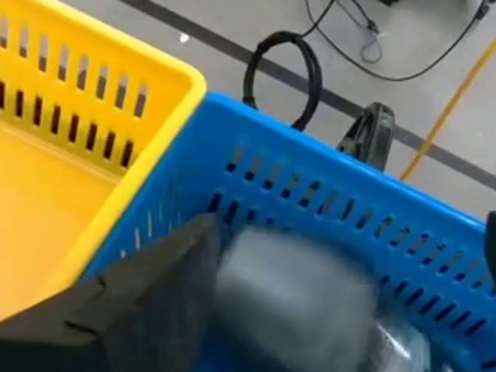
sideways offset of the blue bin at column 317, row 176 from fingertips ... 0.6 centimetres to the left.
the blue bin at column 317, row 176 along-axis offset from the fingertips ... 5.3 centimetres.
